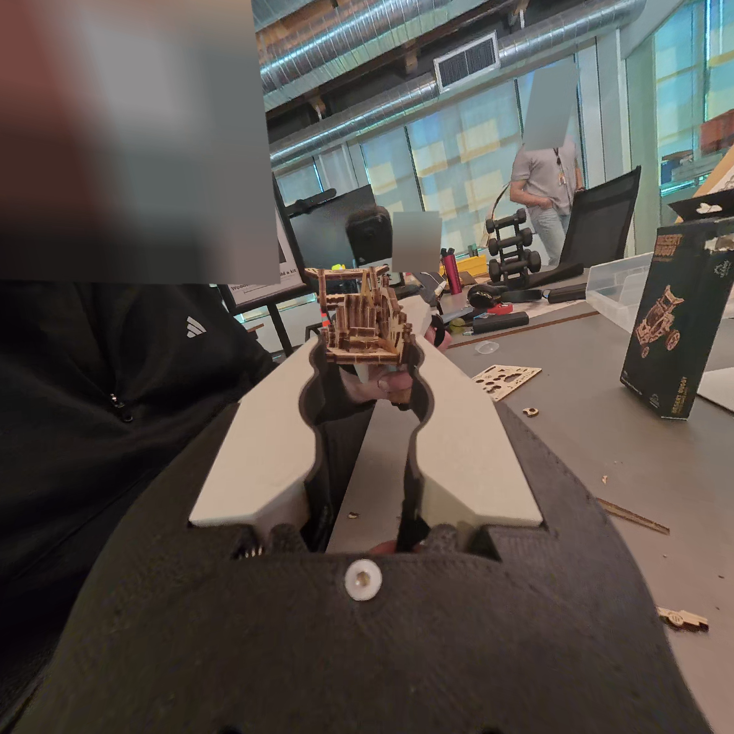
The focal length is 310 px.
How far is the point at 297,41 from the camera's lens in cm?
263.8

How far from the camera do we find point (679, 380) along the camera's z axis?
293mm

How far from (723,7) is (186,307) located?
20.787ft

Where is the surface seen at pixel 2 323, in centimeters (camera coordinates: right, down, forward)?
(-25.2, -3.0, 21.3)

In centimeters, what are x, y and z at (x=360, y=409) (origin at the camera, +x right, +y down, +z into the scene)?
(-0.8, 5.2, 37.9)

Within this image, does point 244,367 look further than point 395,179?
No

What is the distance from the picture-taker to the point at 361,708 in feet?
0.124

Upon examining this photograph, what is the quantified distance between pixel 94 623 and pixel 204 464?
3.0 centimetres

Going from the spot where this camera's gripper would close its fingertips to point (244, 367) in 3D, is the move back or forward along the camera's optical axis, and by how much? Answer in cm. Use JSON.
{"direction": "forward", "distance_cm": 24.5}

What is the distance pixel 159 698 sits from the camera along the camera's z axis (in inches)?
1.50

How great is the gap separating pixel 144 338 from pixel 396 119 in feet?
18.574

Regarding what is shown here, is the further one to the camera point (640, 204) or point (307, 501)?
point (640, 204)

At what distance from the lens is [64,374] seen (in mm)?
233

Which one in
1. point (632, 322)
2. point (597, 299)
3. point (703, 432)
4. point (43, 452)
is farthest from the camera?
point (597, 299)

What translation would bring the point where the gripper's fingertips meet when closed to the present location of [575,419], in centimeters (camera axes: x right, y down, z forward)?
(24.0, 7.6, 20.2)

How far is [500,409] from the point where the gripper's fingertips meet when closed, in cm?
7.8

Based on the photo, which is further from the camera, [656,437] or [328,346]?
[656,437]

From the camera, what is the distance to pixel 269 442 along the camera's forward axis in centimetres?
7.8

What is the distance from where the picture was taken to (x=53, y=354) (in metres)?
0.230

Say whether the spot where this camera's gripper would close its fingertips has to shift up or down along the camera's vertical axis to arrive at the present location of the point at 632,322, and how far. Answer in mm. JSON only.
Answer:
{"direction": "up", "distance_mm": 60}

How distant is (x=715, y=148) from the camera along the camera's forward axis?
371.0 centimetres

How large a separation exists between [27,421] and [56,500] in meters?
0.056

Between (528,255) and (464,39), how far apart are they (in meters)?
4.533

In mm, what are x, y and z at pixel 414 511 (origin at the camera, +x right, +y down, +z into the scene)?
(45, 137, 291)

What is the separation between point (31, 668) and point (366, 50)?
158.61 inches

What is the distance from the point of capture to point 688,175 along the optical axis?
381.5 cm

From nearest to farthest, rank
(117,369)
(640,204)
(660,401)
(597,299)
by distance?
(117,369) < (660,401) < (597,299) < (640,204)
